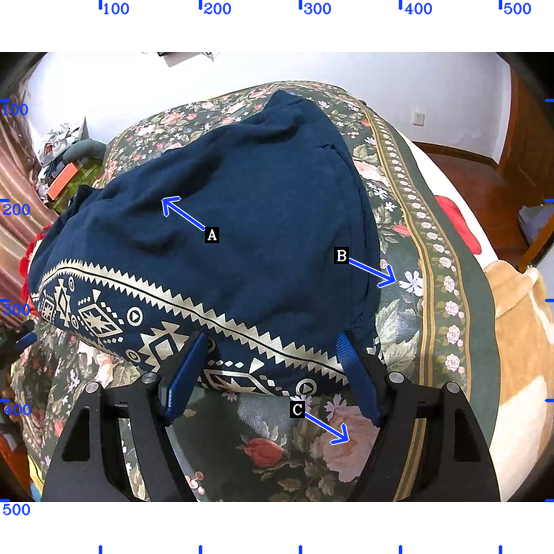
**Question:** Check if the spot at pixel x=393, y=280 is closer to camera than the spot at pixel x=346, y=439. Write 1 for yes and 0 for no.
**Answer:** 0

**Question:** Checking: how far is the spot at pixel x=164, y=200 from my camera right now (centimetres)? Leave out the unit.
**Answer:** 12.4

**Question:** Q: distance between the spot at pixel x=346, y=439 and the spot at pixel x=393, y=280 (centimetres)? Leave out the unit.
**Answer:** 10.2

